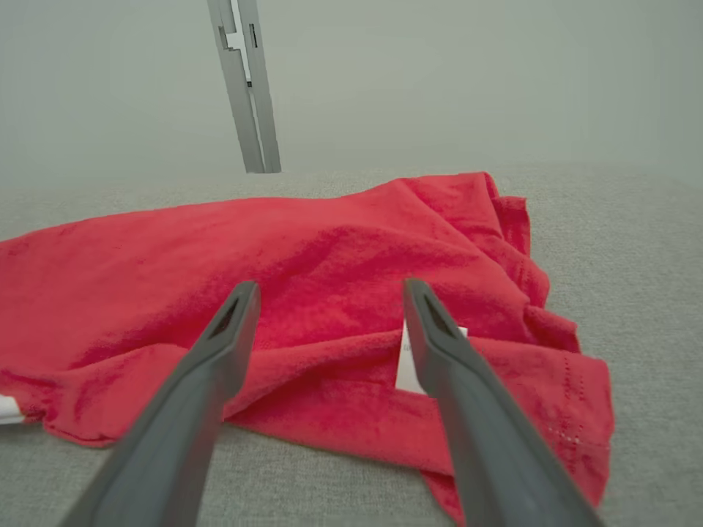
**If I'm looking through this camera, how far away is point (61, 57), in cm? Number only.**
60.8

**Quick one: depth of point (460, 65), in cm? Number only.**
63.7

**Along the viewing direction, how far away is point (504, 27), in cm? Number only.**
60.3

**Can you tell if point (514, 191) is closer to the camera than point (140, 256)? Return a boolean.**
false

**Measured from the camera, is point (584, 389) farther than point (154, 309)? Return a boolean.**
false

